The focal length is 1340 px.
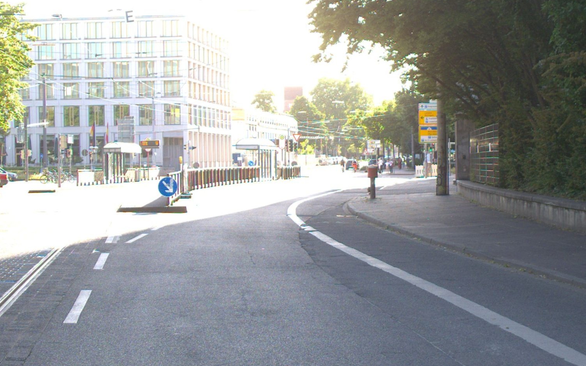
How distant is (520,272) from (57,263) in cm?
678

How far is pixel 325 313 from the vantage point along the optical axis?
13.5m

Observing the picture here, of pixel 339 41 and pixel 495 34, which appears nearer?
pixel 495 34

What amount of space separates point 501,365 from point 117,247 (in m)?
13.8

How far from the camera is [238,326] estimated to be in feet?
40.6

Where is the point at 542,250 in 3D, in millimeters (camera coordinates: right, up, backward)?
(4006, -1080, -21599)

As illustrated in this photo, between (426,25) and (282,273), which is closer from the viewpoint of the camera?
(282,273)

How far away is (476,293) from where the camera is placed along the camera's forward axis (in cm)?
1555

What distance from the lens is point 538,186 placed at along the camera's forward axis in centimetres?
3611

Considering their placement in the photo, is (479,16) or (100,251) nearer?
(100,251)

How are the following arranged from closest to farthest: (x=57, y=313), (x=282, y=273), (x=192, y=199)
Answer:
(x=57, y=313), (x=282, y=273), (x=192, y=199)

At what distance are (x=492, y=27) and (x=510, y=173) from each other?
4.39 m

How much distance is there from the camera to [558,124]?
3110 centimetres

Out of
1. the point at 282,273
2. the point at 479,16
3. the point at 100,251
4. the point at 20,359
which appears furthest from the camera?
the point at 479,16

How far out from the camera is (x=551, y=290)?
1598 centimetres

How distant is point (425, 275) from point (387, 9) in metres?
16.5

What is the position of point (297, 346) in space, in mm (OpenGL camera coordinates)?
(35, -1356, -11187)

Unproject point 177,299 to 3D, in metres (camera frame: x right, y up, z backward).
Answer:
(-1.29, -1.28, -14.82)

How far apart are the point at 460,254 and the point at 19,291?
355 inches

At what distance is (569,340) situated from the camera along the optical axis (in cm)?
1170

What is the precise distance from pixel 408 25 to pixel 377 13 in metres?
1.48

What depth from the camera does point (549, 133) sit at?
108 feet

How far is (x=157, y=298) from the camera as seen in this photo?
1487cm
